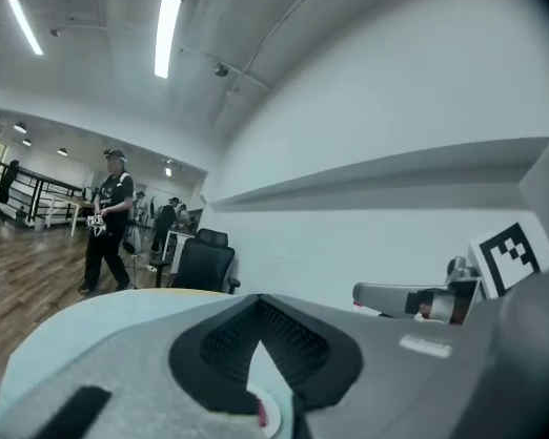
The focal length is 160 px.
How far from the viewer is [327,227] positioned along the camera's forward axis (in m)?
0.853

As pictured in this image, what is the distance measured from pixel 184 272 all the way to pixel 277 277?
0.774 meters

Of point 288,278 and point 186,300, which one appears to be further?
point 288,278

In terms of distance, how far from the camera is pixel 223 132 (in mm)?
2538

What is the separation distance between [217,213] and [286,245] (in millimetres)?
1511

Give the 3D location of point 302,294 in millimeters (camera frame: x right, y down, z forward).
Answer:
(160, 412, 830)

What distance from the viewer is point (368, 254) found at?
0.648 metres

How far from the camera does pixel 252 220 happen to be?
1433 millimetres

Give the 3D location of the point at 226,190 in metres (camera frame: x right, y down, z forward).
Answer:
(-0.552, -0.341, 1.774)

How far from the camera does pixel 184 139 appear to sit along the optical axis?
213.3 centimetres

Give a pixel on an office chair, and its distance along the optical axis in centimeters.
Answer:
[202,265], 123.4 centimeters

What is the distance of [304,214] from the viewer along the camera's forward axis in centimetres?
100.2

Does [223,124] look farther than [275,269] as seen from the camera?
Yes

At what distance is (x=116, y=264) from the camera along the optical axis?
105.0 cm

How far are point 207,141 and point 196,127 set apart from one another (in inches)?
12.21

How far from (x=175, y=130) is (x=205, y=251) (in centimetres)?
210.4

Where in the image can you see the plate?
(276,417)

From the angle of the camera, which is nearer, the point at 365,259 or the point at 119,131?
the point at 365,259

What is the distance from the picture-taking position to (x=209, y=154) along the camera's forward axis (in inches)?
94.40
